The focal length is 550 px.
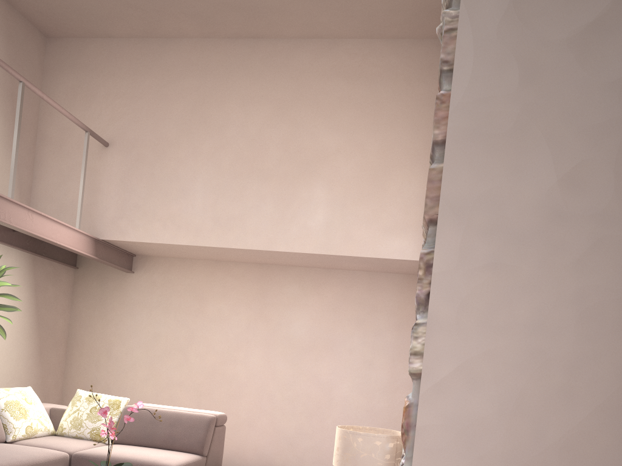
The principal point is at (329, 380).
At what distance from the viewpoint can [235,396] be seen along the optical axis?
6.00 metres

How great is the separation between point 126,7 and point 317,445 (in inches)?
178

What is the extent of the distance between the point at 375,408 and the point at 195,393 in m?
1.99

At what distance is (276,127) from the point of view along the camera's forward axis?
17.2ft

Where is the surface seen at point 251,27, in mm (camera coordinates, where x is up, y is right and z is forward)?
(3282, -729, 5115)

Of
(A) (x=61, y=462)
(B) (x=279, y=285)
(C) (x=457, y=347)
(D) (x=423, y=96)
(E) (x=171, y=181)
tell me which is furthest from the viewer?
(B) (x=279, y=285)

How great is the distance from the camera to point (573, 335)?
50 centimetres

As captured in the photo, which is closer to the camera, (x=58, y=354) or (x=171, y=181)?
(x=171, y=181)

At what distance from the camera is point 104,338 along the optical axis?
625 centimetres

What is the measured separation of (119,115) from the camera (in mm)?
5508

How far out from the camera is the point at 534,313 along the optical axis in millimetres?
503

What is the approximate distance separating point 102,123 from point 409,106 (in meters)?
3.05

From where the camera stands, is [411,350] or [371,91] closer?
[411,350]

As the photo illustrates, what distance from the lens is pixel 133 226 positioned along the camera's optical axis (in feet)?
18.0

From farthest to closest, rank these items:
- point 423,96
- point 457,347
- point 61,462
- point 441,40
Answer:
point 423,96, point 61,462, point 441,40, point 457,347

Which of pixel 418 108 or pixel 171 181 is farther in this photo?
pixel 171 181

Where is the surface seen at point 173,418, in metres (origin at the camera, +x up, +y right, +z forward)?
(-0.31, -1.26, 4.45)

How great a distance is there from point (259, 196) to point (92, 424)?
259 cm

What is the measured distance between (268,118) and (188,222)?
1252 mm

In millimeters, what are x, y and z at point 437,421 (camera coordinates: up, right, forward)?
(-39, 101, 516)

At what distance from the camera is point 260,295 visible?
596 cm

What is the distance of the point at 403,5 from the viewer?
4607 millimetres

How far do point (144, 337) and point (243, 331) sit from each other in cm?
116
